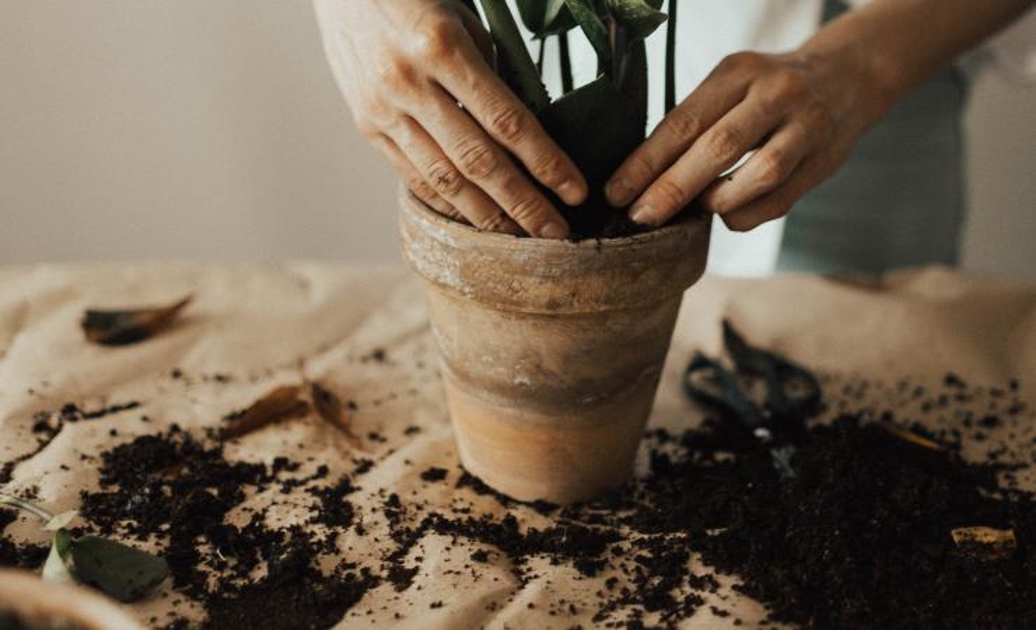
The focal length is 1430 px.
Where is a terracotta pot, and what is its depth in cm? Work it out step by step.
Location: (549, 346)
Edges: (532, 240), (577, 500)
Apparent size = sqrt((577 - 532)^2 + (500 - 240)^2) = 264 px
Real size ≈ 14.5 cm
Distance from the camera = focal length * real size / apparent size = 1430 * 14.5 / 264 = 78.5 cm
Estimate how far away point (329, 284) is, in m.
1.07
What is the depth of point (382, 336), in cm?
102.5
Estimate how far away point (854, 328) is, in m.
1.02
